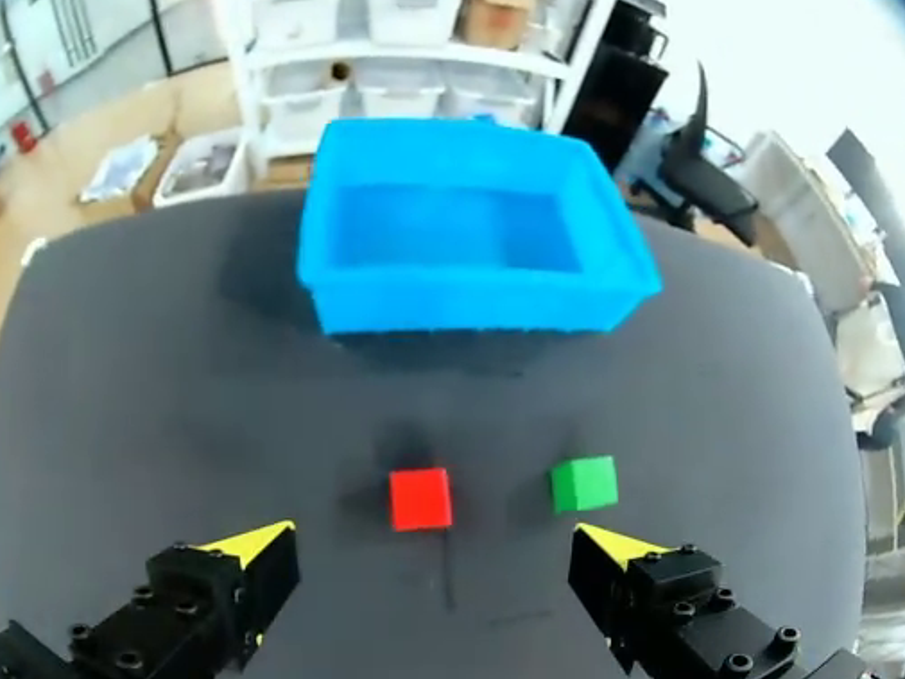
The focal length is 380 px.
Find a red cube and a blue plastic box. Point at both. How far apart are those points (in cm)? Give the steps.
Red cube: at (420, 493), depth ~ 19.4 cm
Blue plastic box: at (443, 224), depth ~ 29.4 cm
Gap across the image ~ 19.3 cm
Depth gap = 29.4 - 19.4 = 10.0 cm
Straight-line distance = sqrt(gap across the image**2 + depth gap**2) = sqrt(19.3**2 + 10.0**2) = 21.7 cm
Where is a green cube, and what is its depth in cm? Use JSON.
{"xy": [583, 484], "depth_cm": 20.7}
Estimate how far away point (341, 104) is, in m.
1.029
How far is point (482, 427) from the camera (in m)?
0.240
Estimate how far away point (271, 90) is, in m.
0.951
